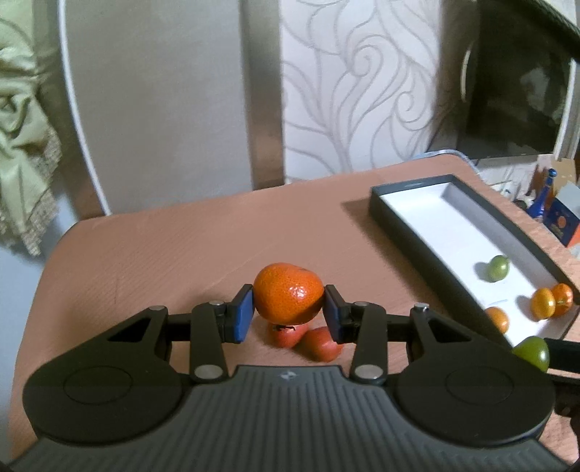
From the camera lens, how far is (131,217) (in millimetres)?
381

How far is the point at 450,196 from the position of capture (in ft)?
1.286

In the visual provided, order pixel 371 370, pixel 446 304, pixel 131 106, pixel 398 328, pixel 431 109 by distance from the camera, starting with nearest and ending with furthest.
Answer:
pixel 371 370 → pixel 398 328 → pixel 446 304 → pixel 131 106 → pixel 431 109

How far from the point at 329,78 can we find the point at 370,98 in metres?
0.108

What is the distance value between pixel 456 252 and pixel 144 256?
1.307 feet

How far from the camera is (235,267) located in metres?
0.295

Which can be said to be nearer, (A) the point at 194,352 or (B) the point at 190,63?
(A) the point at 194,352

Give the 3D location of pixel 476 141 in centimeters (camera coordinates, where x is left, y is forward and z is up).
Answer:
(-49.7, 56.7, 23.3)

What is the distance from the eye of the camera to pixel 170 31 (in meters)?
0.282

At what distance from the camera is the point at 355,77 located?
18.45 inches

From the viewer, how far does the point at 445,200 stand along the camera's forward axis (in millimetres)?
393

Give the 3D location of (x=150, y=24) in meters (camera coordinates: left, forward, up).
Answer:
(0.198, 0.265, 0.290)

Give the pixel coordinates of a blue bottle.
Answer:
[540,200]

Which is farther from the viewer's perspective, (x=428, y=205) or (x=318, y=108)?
(x=318, y=108)

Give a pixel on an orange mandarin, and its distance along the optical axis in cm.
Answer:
(288, 297), 12.9 cm

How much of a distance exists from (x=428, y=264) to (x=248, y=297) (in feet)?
0.692

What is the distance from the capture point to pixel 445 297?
9.27 inches

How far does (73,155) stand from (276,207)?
34.7 cm

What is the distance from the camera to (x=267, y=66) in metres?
0.358
